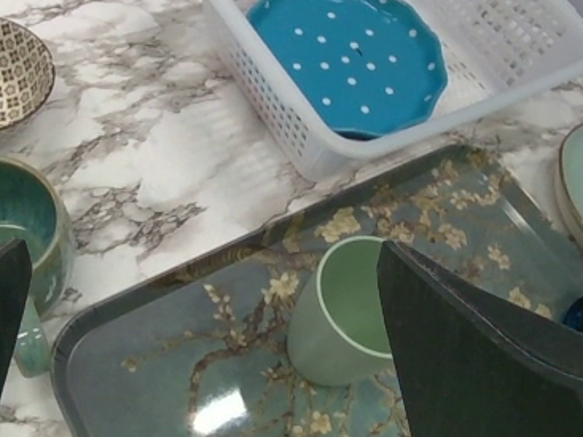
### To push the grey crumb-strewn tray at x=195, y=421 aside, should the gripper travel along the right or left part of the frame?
left

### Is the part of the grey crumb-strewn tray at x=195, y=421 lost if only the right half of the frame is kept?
yes

